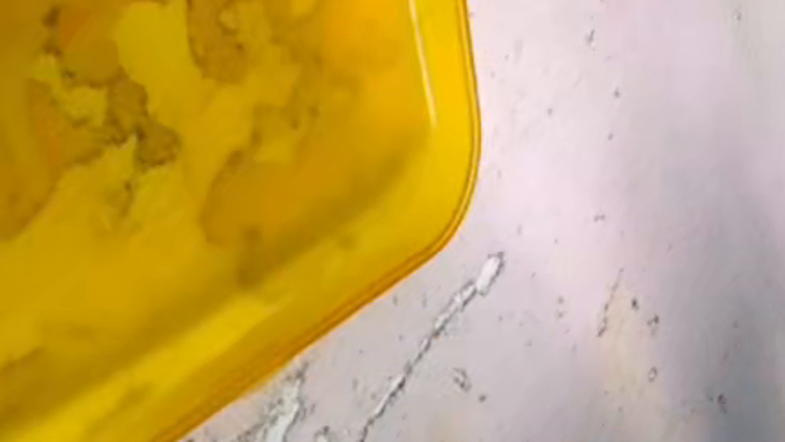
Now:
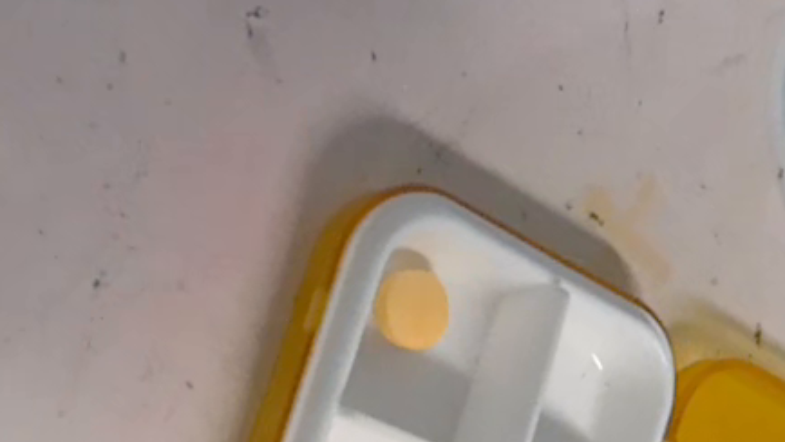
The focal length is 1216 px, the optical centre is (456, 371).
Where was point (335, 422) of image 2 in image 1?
out of view
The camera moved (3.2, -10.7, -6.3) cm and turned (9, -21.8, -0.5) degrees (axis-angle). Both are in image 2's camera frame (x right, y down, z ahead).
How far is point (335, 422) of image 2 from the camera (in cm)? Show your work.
Match in image 1: out of view, so can't triangulate
Depth by eye ≈ 18.6 cm
